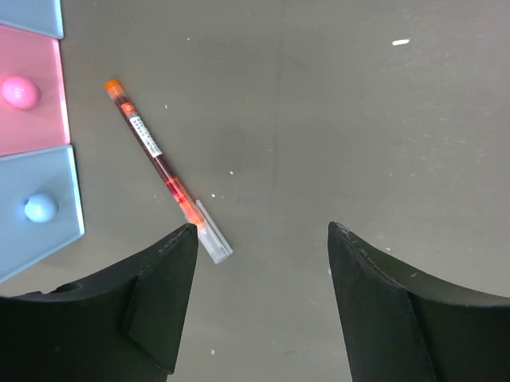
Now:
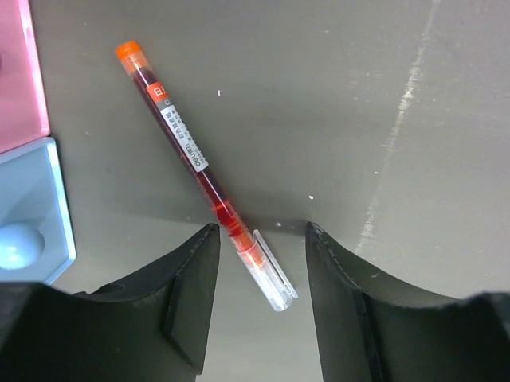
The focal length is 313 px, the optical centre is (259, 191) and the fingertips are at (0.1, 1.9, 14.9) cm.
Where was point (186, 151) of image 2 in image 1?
[146, 144]
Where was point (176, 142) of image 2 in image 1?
[139, 139]
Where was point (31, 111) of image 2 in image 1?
[59, 128]
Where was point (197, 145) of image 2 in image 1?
[154, 140]
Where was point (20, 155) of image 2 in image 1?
[48, 151]
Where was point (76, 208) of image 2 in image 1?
[86, 195]
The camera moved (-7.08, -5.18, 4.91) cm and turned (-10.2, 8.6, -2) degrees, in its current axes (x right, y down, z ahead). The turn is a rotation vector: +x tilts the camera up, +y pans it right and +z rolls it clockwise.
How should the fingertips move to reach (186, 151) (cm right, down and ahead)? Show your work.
Same point in image 1: (146, 144)
Lens distortion: small
Without the rotation = (146, 144) rotated by (10.2, -8.6, 2) degrees = (85, 74)
Disparity in x = 85 − 186 = -101 px
Pixels from centre = 85 − 259 = -174 px
Depth = (focal length × move right − pixels from centre × move ahead) ÷ disparity = (313 × (-7.08) − (-174) × 4.91) ÷ (-101) = (-2216.04 − (-854.34)) ÷ (-101) = -1361.7 ÷ (-101) = 13.5 cm
Right of the camera = (x − centre x) × depth ÷ focal length = (186 − 259) × 13.5 ÷ 313 = -3.1 cm
Down from the camera = (y − centre y) × depth ÷ focal length = (151 − 191) × 13.5 ÷ 313 = -1.7 cm
Offset = (right, down, depth) − fingertips = (-3.1, -1.7, 13.5) − (0.1, 1.9, 14.9) = (-3.2, -3.6, -1.4) cm
Between the fingers? no
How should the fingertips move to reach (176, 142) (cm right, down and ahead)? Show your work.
Same point in image 1: (139, 139)
Lens distortion: small
Without the rotation = (139, 139) rotated by (10.2, -8.6, 2) degrees = (77, 67)
Disparity in x = 77 − 176 = -99 px
Pixels from centre = 77 − 259 = -182 px
Depth = (focal length × move right − pixels from centre × move ahead) ÷ disparity = (313 × (-7.08) − (-182) × 4.91) ÷ (-99) = (-2216.04 − (-893.62)) ÷ (-99) = -1322.42 ÷ (-99) = 13.4 cm
Right of the camera = (x − centre x) × depth ÷ focal length = (176 − 259) × 13.4 ÷ 313 = -3.6 cm
Down from the camera = (y − centre y) × depth ÷ focal length = (142 − 191) × 13.4 ÷ 313 = -2.1 cm
Offset = (right, down, depth) − fingertips = (-3.6, -2.1, 13.4) − (0.1, 1.9, 14.9) = (-3.7, -4.0, -1.5) cm
Between the fingers? no
